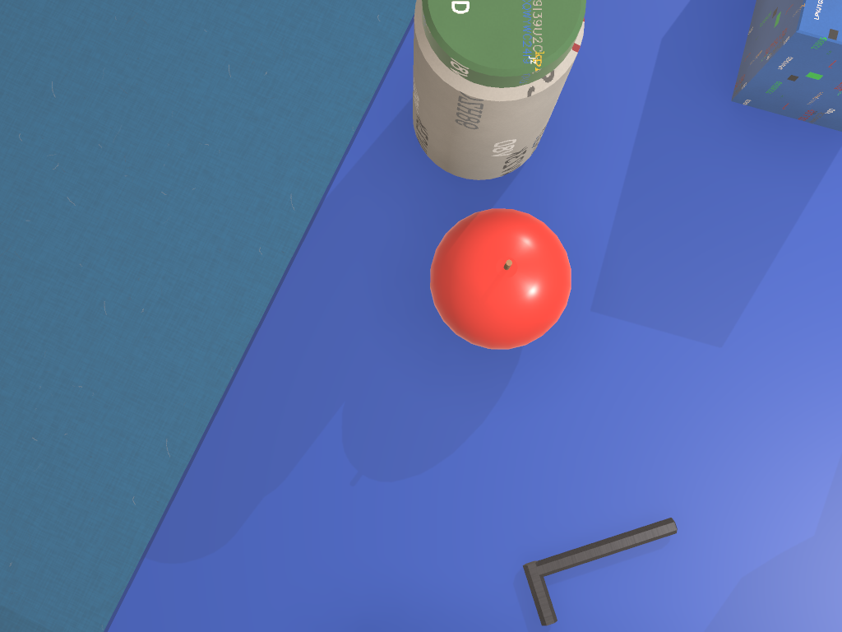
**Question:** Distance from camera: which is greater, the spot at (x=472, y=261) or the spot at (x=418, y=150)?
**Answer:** spot at (x=418, y=150)

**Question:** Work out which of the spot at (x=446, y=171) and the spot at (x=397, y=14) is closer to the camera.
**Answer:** spot at (x=446, y=171)

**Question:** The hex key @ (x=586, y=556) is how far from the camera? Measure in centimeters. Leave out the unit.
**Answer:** 45

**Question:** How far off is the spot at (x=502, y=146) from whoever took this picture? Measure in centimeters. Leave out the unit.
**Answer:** 42

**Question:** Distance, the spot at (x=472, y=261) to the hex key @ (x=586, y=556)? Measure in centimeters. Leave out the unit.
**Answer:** 15

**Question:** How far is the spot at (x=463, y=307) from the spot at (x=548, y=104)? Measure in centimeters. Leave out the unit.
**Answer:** 9

